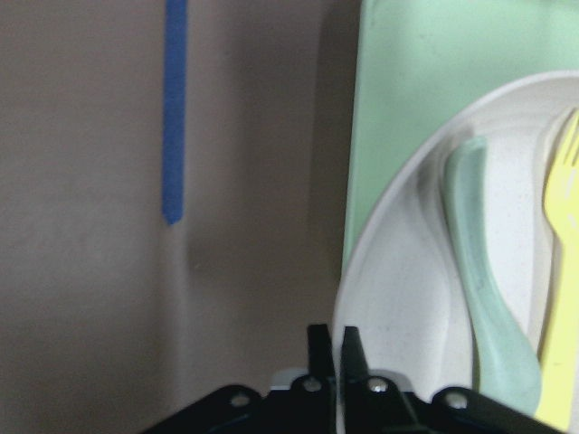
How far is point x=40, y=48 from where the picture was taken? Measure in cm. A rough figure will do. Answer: 19 centimetres
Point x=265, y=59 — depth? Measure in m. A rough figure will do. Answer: 0.22 metres
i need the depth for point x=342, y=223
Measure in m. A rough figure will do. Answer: 0.24 metres
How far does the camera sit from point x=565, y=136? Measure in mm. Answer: 184 millimetres
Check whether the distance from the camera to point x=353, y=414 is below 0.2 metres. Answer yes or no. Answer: yes
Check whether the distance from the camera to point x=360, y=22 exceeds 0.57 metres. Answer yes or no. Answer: no
